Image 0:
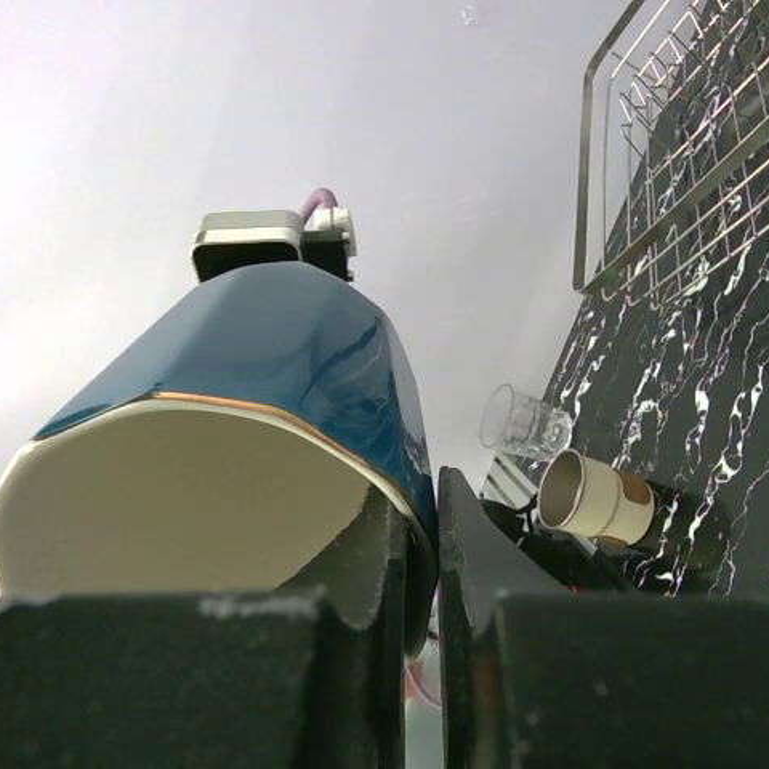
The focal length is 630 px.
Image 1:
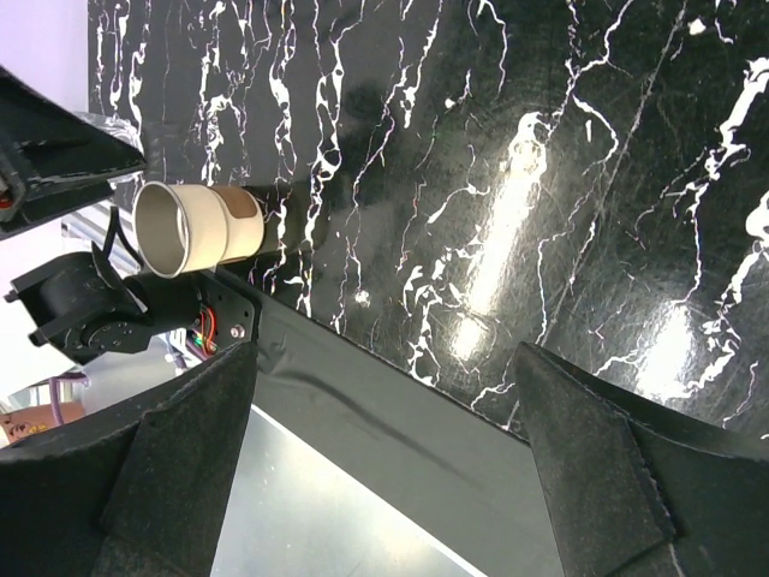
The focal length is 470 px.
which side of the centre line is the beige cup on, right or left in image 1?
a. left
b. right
a
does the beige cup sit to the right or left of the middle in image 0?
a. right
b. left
a
